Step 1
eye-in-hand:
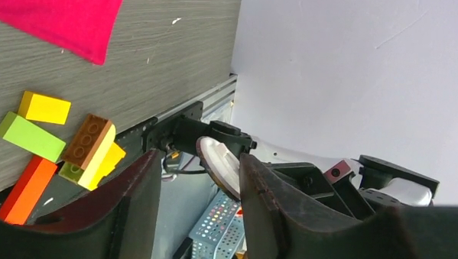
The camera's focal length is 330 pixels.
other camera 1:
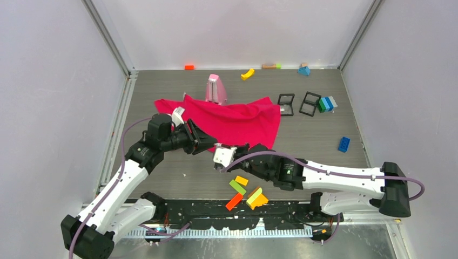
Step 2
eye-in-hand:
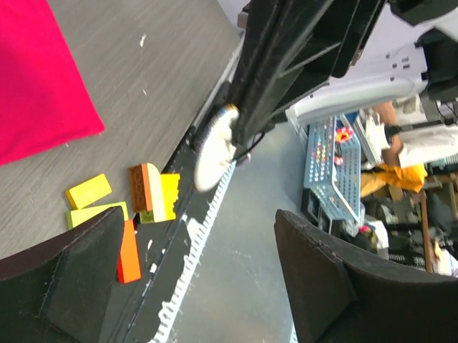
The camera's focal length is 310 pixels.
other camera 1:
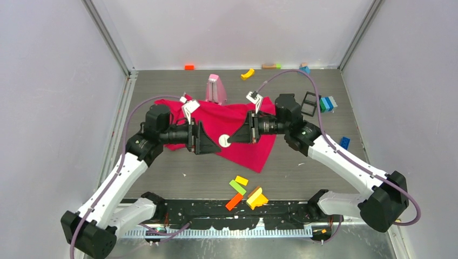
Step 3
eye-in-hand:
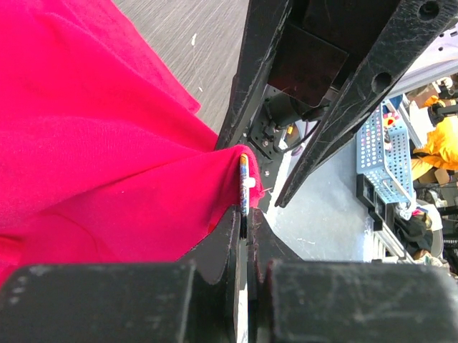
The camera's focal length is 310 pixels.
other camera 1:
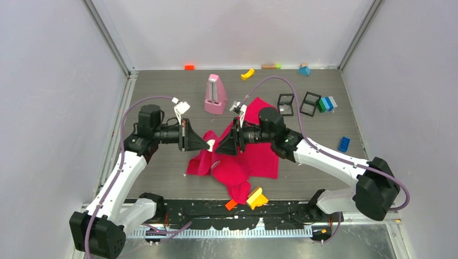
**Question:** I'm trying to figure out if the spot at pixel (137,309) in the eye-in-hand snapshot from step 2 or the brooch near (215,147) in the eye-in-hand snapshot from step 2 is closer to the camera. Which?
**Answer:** the brooch near (215,147) in the eye-in-hand snapshot from step 2

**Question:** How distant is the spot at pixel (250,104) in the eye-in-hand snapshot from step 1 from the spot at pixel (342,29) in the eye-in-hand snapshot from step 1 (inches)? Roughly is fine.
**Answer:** 11 inches

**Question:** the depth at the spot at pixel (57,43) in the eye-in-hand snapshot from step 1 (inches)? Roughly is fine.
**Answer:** 12 inches

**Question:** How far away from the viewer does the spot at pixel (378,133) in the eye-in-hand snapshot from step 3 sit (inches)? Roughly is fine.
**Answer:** 33 inches

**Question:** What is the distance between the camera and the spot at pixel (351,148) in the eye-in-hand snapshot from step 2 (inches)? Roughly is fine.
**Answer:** 42 inches

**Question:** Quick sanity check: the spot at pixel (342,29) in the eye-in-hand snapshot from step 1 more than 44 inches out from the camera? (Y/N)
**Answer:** N

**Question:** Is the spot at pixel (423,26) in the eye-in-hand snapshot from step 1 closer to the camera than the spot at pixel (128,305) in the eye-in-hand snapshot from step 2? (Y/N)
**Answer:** N

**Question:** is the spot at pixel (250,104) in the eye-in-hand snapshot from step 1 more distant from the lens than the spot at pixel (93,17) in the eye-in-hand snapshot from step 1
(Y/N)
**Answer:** Y

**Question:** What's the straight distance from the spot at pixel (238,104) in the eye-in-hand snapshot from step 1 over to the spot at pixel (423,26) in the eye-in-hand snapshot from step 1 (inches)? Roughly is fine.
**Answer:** 17 inches

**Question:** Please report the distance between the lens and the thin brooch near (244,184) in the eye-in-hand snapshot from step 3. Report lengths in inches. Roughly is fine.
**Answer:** 6 inches

